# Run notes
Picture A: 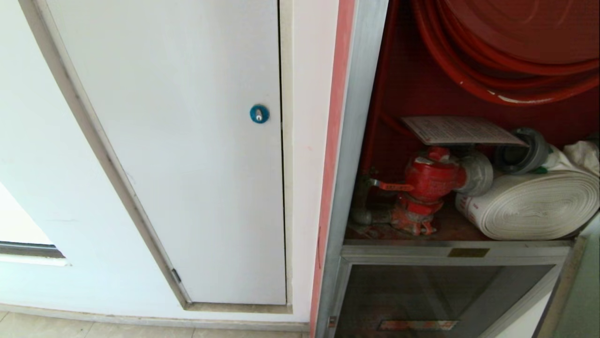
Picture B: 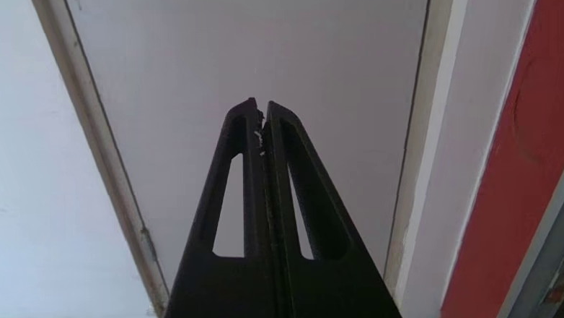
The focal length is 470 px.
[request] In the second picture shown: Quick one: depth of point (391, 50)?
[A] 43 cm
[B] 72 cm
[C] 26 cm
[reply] B
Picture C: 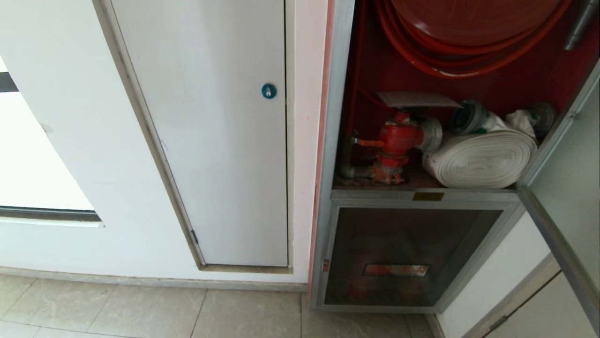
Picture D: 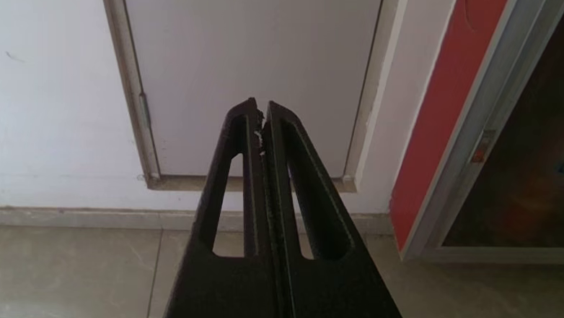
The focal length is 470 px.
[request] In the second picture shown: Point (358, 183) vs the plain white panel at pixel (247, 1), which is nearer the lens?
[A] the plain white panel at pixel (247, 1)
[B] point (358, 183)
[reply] A
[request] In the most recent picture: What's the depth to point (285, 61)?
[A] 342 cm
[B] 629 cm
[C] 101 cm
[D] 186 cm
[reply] C
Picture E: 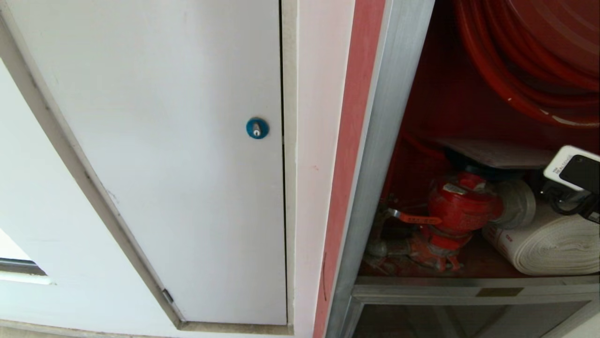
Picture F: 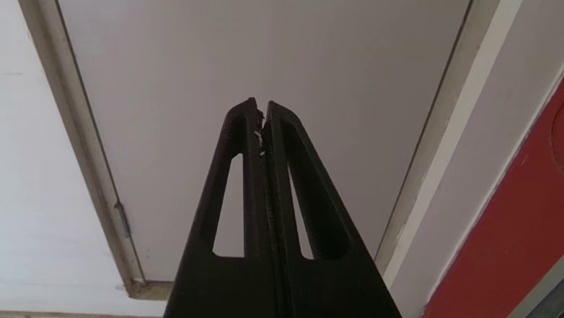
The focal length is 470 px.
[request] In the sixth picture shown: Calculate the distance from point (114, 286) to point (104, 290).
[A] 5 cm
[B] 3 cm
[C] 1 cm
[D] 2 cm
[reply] B
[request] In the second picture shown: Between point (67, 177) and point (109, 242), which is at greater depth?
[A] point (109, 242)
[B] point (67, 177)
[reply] A
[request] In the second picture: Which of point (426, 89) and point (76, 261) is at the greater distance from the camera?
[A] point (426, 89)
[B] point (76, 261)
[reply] B
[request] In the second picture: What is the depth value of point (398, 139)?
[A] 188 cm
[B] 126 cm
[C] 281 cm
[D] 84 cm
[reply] D
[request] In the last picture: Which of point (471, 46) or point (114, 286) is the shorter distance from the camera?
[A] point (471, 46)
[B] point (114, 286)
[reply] A
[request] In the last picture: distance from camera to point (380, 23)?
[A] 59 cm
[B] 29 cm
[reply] A
